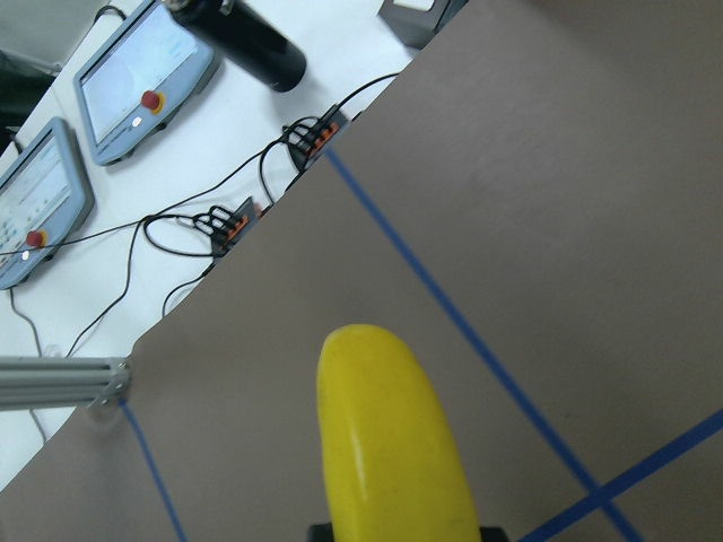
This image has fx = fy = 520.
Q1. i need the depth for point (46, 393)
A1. 0.552m

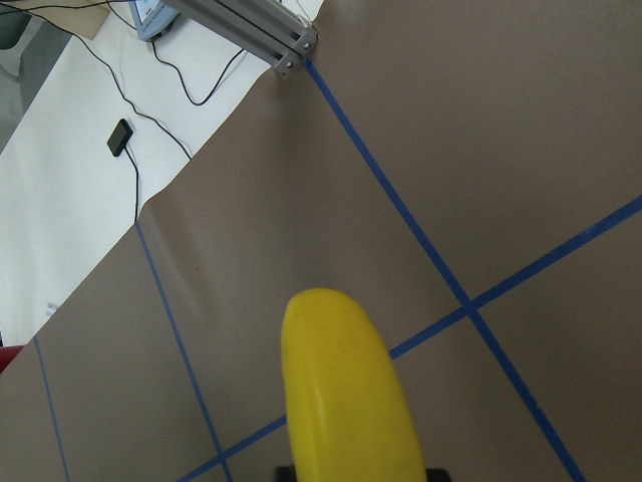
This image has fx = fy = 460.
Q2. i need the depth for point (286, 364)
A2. 0.178m

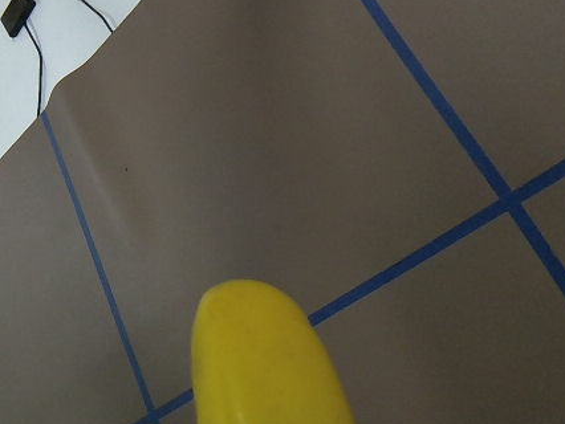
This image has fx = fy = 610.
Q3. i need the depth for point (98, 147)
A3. 0.689m

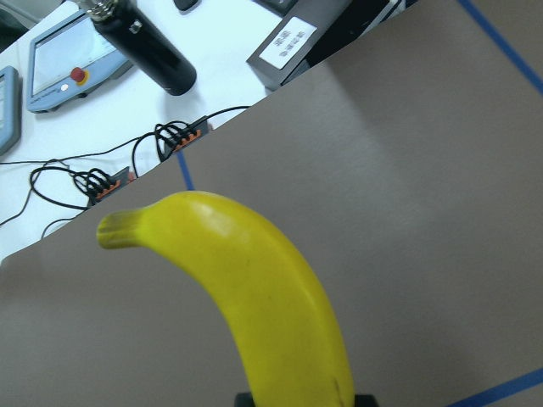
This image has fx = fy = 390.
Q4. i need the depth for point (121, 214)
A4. 0.185m

